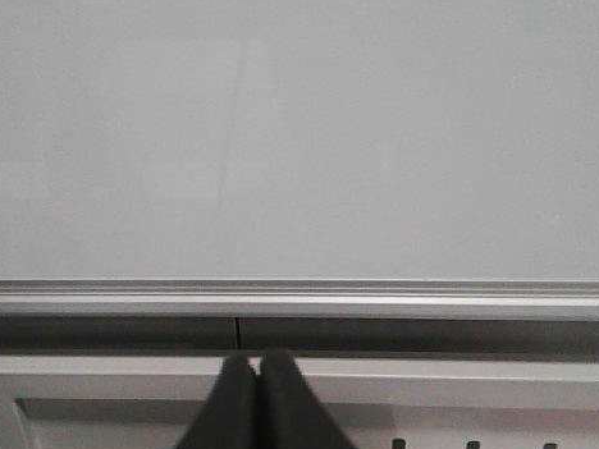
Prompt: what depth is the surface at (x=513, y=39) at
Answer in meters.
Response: Approximately 0.255 meters.

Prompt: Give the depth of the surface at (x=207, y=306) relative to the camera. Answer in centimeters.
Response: Looks like 30.9 centimeters.

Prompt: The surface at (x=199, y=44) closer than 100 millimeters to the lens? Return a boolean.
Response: False

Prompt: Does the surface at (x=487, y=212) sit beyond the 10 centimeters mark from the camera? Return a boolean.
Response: True

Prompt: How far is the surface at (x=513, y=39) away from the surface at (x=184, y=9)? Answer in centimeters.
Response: It comes to 13.1 centimeters.

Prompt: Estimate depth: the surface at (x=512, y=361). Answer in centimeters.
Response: It's roughly 33.6 centimeters from the lens.

